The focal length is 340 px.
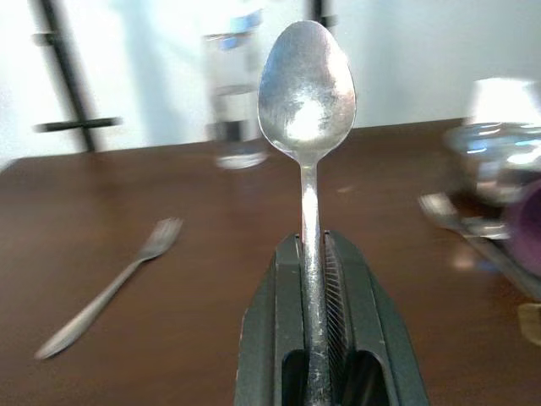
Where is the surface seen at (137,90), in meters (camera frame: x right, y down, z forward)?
(-0.329, -0.275, 0.855)

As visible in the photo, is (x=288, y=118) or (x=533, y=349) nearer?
(x=288, y=118)

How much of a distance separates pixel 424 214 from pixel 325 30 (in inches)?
13.97

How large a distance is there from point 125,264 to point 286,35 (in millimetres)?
308

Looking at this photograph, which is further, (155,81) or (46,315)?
(155,81)

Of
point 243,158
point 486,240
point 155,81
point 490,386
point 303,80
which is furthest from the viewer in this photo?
point 155,81

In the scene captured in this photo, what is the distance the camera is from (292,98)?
0.426ft

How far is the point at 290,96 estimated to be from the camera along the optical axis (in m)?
0.130

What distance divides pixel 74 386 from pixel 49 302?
0.107 metres

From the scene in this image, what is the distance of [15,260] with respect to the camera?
1.231 ft

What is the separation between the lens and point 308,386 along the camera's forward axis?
74 mm

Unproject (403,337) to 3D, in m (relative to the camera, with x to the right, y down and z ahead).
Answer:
(0.027, 0.028, 0.068)

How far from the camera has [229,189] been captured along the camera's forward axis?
1.699 feet

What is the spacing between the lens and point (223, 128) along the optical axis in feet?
1.655

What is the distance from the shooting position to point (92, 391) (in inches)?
9.32

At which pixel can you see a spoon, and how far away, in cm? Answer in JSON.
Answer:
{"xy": [306, 94], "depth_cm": 12.8}

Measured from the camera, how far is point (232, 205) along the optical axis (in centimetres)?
46.9
